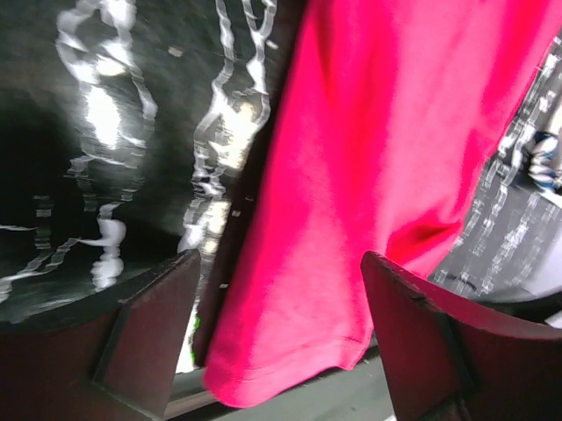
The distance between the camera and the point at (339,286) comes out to 19.2 cm.
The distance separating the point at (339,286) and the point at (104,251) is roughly 12.1 cm.
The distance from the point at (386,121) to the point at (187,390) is 17.6 cm.
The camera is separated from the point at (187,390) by 18.6 cm.
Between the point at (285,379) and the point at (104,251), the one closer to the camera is the point at (104,251).
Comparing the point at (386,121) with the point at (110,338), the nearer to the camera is the point at (110,338).
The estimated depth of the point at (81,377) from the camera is 6.4 cm.
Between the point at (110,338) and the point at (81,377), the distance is 1.0 cm.
